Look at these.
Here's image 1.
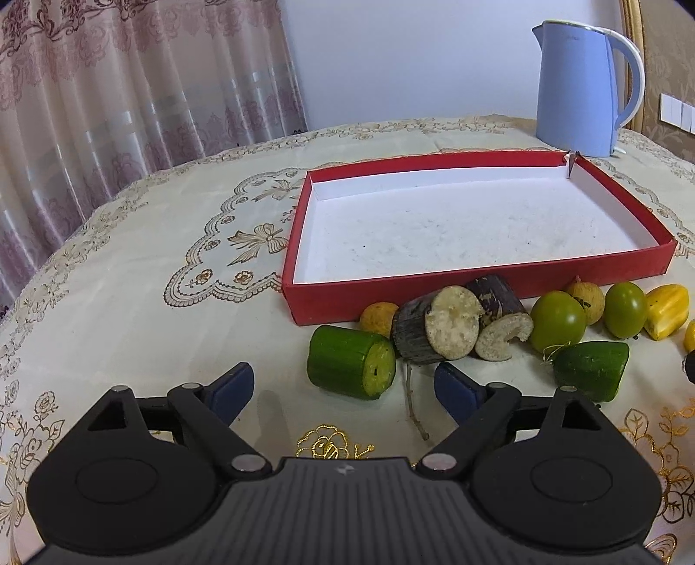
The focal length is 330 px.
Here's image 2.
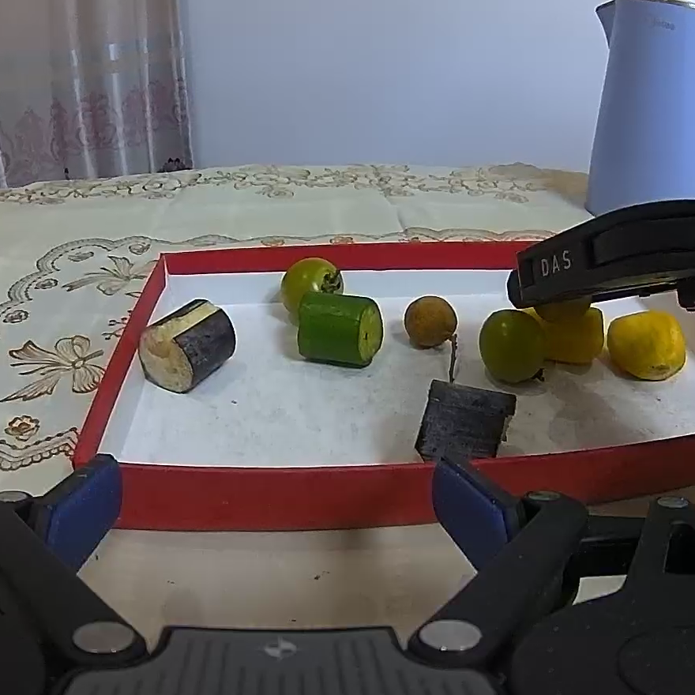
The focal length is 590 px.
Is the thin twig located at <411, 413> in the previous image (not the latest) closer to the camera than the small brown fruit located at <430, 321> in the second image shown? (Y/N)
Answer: Y.
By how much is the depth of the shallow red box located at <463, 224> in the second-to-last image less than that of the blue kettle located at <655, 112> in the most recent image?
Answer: 166 millimeters.
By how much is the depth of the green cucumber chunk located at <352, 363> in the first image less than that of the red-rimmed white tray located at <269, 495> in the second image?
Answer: 42 millimeters.
